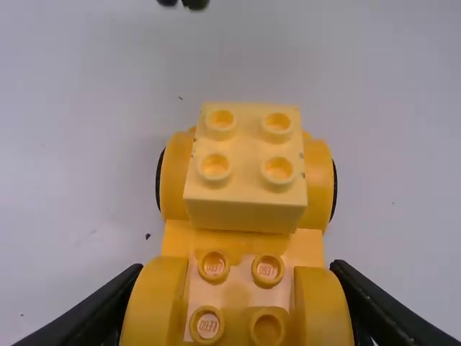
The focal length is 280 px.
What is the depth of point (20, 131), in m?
0.138
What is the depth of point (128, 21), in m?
0.185
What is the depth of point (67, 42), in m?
0.174
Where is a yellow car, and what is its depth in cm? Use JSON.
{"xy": [312, 245], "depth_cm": 8.9}
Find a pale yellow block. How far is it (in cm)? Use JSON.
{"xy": [245, 213], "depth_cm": 7.7}
